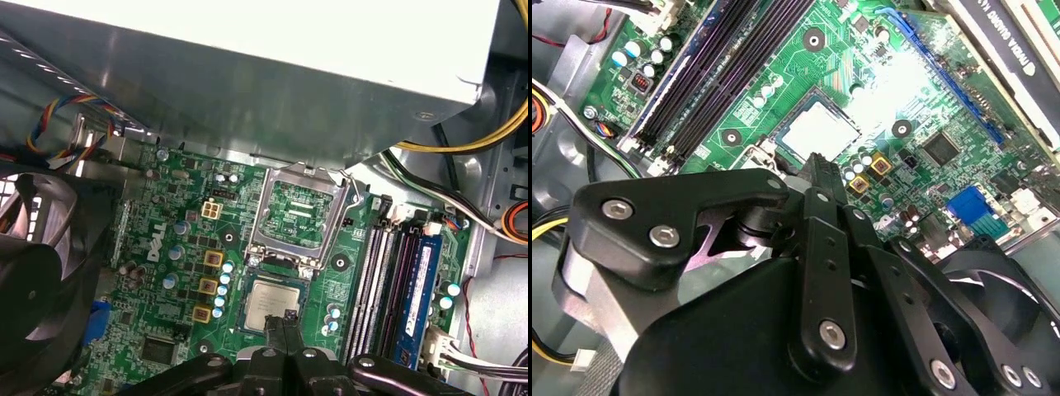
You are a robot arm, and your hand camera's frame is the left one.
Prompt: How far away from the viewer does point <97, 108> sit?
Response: Roughly 6.7 inches.

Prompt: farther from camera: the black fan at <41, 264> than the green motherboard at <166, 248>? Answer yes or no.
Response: No.

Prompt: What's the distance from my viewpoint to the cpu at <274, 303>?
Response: Roughly 8.2 inches.

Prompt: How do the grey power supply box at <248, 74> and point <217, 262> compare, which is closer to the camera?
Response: The grey power supply box at <248, 74>.

